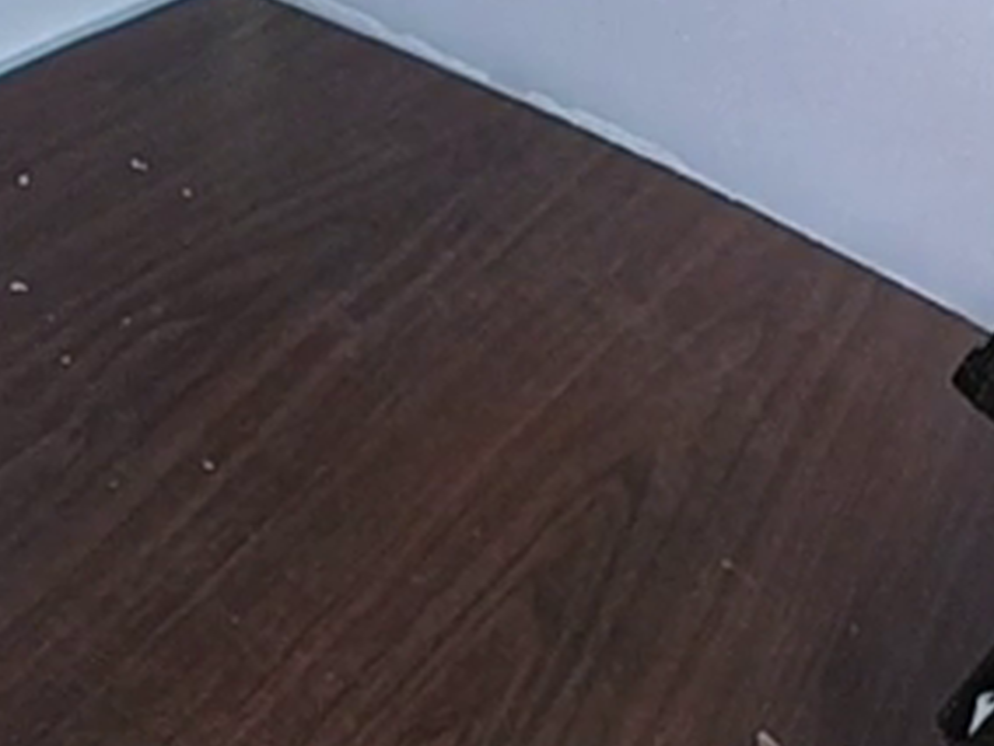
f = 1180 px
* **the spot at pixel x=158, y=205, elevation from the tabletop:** 0 millimeters.
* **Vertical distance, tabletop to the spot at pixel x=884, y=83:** 84 millimeters.
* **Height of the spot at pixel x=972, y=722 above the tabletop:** 58 millimeters.
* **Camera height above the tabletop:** 315 millimeters.
